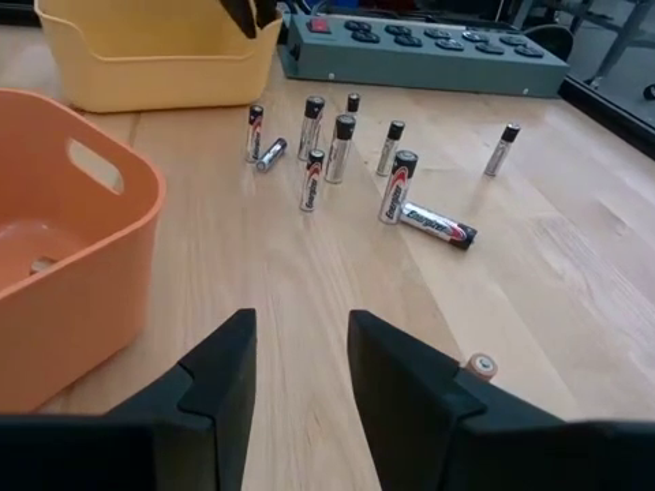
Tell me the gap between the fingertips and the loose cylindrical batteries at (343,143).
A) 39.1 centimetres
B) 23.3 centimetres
B
